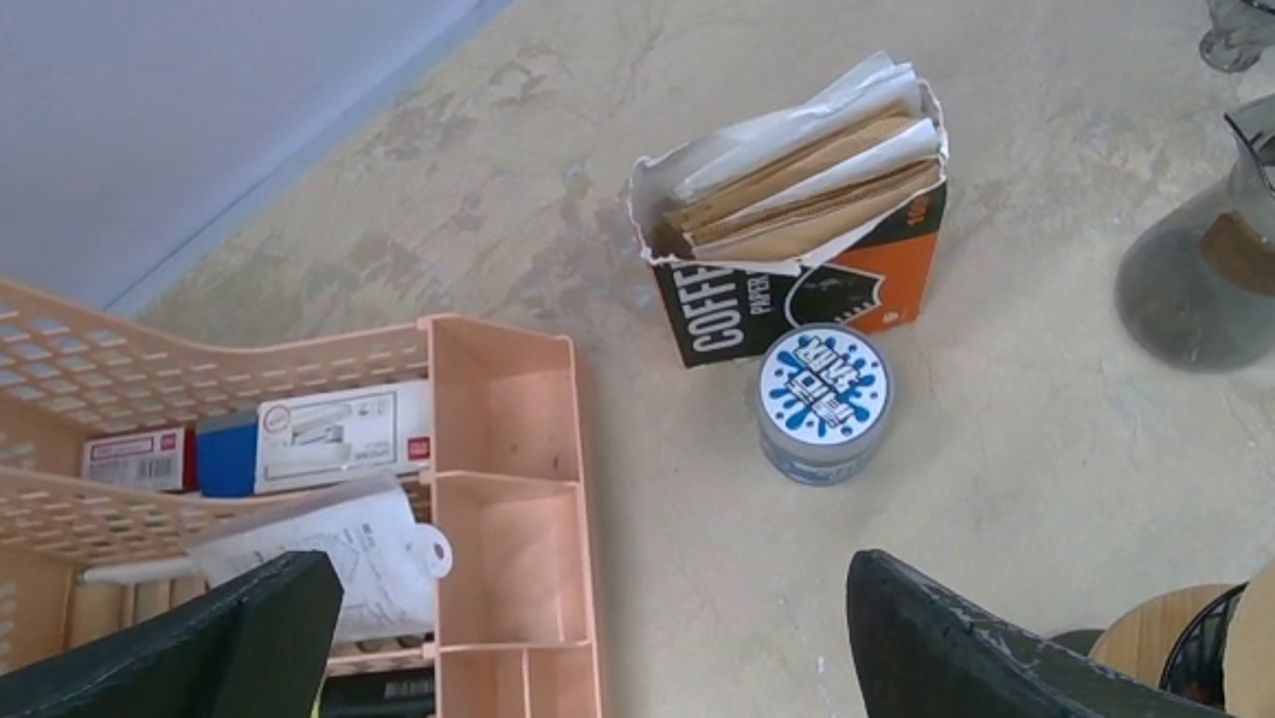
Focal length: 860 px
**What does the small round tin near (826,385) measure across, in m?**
Probably around 0.060 metres.

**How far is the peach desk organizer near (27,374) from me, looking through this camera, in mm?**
The depth is 438 millimetres.

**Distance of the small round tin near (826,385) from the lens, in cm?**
The camera is 40.4 centimetres from the small round tin near (826,385).

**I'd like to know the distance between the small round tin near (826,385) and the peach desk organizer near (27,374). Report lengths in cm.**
40.7 centimetres or so.

